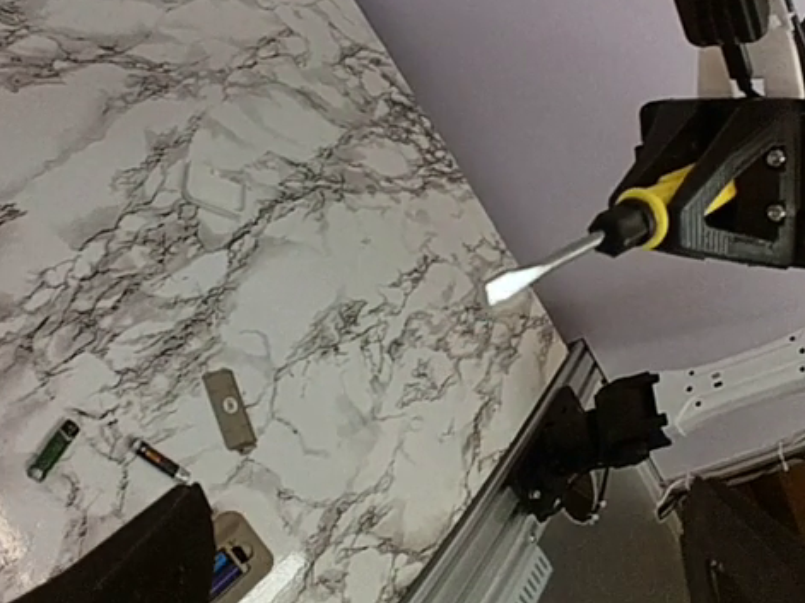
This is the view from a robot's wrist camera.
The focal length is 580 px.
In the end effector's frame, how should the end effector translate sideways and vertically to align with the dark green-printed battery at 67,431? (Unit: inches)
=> 8.6in to the left, 5.3in down
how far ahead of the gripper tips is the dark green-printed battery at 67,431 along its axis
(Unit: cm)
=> about 13.4cm
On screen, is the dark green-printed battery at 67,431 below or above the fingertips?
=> above
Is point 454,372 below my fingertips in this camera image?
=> no
